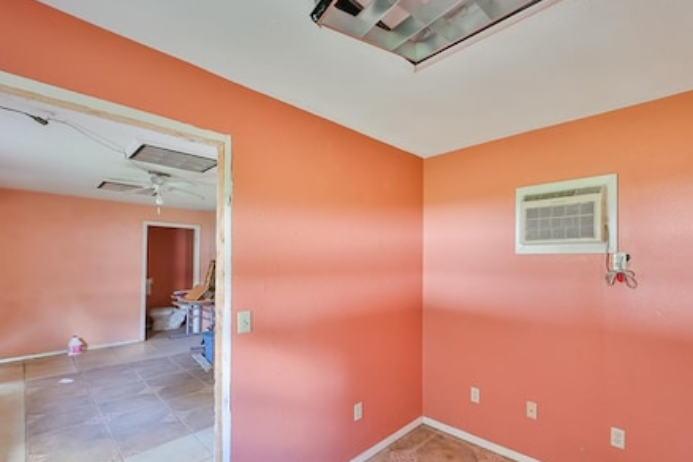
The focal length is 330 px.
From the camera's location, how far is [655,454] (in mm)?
1402

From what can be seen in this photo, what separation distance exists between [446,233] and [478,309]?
0.66 meters

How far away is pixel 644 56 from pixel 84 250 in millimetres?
6600

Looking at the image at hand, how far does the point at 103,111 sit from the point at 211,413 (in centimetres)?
272

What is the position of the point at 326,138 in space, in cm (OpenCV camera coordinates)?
(-8, -57, 220)

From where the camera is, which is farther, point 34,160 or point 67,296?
point 67,296

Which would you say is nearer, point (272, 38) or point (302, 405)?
point (272, 38)

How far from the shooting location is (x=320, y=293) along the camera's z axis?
2098mm

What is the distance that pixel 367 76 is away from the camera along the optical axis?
169 cm

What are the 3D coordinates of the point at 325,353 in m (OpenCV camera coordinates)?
(-0.10, 0.80, 2.09)

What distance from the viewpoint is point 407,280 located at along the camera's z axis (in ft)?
8.59

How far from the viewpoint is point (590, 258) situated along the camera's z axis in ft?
5.68

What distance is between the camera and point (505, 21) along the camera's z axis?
1197 millimetres

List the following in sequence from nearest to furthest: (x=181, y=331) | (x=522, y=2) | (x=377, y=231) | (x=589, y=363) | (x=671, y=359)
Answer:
(x=522, y=2) < (x=671, y=359) < (x=589, y=363) < (x=377, y=231) < (x=181, y=331)

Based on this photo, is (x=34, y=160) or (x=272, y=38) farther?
(x=34, y=160)

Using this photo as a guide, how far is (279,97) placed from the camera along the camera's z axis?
197cm

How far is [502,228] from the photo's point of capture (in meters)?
2.22

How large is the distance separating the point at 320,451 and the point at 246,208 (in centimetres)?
155

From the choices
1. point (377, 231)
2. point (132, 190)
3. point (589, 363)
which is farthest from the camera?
point (132, 190)

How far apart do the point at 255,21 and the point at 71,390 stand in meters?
4.25

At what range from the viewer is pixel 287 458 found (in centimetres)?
187

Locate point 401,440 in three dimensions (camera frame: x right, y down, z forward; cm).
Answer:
(46, 166, 241)

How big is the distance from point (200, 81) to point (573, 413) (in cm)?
275
